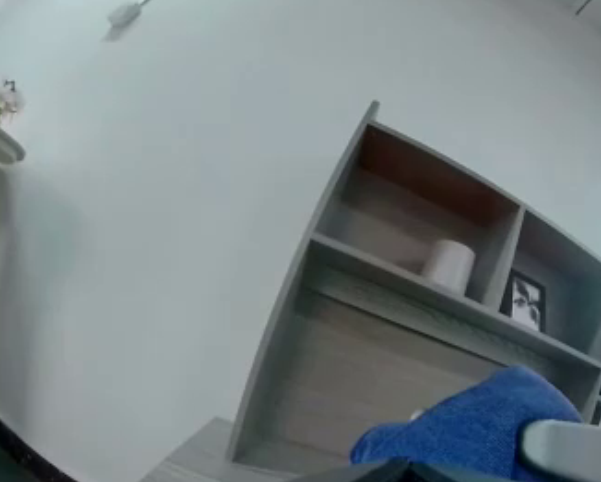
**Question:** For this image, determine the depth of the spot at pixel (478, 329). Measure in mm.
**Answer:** Maybe 446 mm.

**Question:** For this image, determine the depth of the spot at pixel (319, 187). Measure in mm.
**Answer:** Maybe 623 mm.

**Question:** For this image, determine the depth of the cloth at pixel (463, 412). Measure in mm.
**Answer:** Maybe 99 mm.

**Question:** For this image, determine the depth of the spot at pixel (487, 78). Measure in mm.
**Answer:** Maybe 716 mm.

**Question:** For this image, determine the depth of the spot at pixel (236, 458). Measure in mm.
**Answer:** Maybe 333 mm.

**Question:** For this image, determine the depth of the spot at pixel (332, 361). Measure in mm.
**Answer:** Maybe 477 mm.

